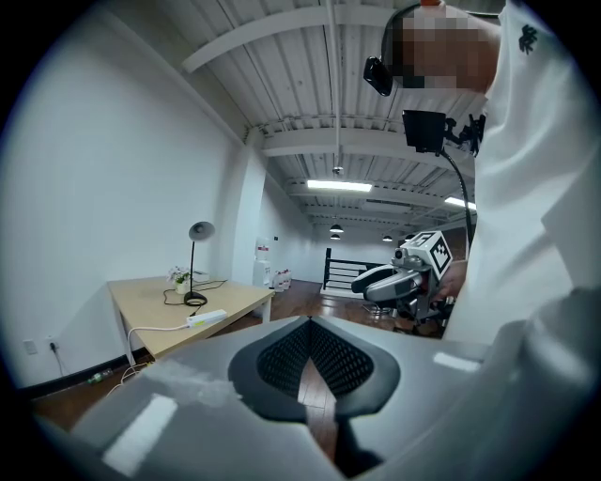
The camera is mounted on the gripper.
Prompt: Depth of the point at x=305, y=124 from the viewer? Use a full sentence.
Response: The point at x=305, y=124 sits 5.4ft from the camera.

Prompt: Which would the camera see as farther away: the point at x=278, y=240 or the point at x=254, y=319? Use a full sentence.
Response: For the point at x=278, y=240 versus the point at x=254, y=319, the deeper object is the point at x=278, y=240.

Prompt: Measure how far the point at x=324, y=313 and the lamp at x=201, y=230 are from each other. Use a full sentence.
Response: The vector from the point at x=324, y=313 to the lamp at x=201, y=230 has a length of 7.6ft.

